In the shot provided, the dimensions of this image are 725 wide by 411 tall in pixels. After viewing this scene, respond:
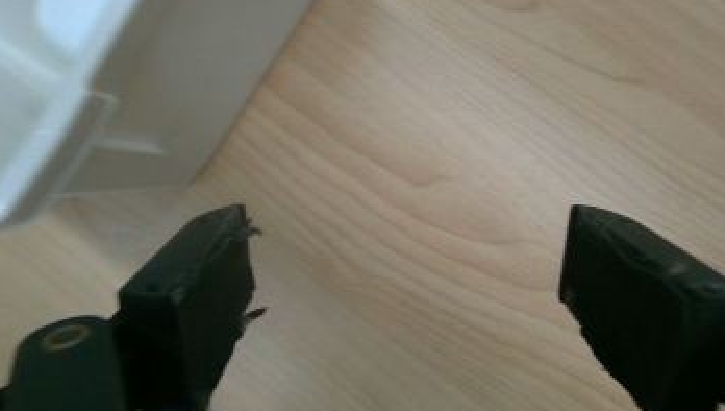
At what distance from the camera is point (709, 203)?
0.728 feet

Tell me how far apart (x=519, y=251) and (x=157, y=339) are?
0.640 feet

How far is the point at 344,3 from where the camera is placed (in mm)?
228

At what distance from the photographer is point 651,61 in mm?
221

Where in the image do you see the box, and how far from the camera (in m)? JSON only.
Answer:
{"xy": [190, 53], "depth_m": 0.152}

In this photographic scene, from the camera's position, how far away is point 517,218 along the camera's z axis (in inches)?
8.97

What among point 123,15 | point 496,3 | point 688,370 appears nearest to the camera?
point 688,370

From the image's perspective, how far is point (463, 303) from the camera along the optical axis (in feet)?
0.759

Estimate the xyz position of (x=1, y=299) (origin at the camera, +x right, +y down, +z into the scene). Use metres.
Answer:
(-0.195, 0.051, 0.246)

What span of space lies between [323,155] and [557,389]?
0.557 ft

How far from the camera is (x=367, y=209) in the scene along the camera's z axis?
0.762 ft

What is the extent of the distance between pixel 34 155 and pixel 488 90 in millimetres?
189

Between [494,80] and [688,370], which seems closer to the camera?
[688,370]

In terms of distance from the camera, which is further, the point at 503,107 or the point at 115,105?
the point at 503,107

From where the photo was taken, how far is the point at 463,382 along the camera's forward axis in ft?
0.764

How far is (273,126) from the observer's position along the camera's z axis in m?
0.233

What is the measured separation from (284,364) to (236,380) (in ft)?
0.090

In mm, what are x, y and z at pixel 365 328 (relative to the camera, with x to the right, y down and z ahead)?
(2, 64, 235)
